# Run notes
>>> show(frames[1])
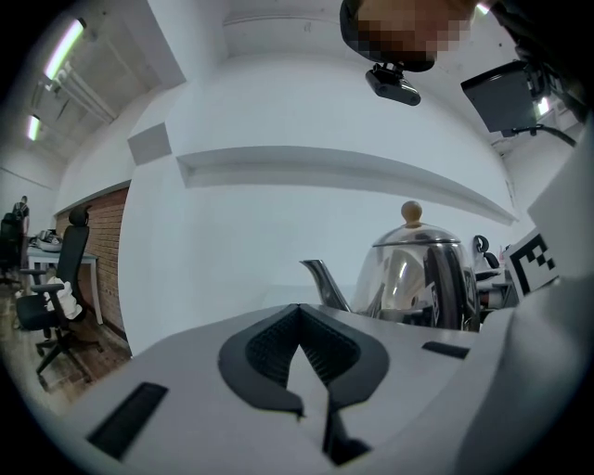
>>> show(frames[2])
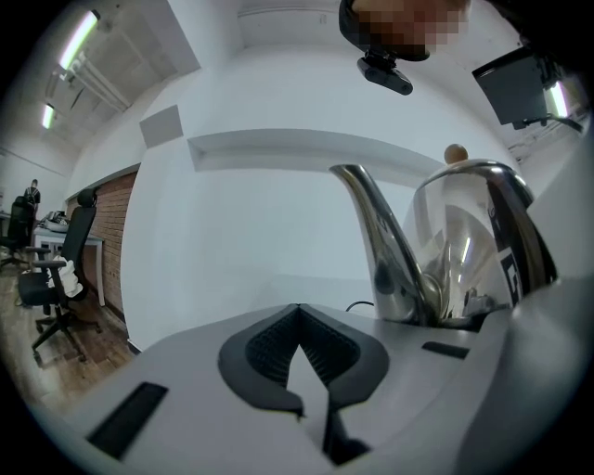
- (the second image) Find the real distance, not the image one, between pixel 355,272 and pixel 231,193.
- About 831 millimetres
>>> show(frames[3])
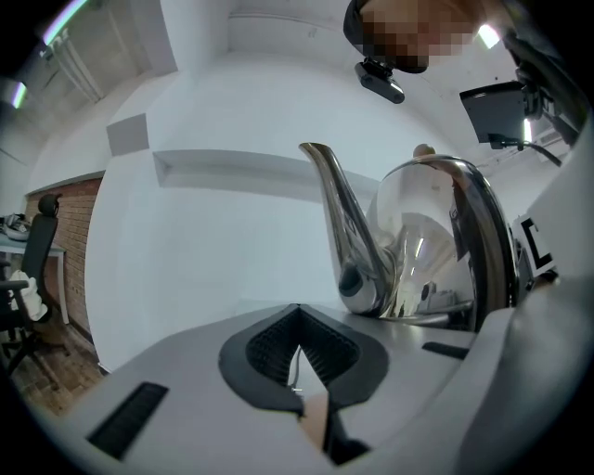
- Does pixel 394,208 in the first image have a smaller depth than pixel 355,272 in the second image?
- No
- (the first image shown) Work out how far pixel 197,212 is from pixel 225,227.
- About 227 millimetres
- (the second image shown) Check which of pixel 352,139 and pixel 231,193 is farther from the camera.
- Pixel 231,193
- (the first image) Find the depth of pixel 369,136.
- About 712 millimetres
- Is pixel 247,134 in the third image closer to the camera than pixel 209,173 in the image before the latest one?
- Yes
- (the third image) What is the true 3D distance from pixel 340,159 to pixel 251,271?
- About 805 millimetres
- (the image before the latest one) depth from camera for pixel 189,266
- About 720 millimetres
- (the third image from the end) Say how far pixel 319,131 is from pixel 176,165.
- About 896 millimetres
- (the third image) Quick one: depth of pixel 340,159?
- About 736 millimetres
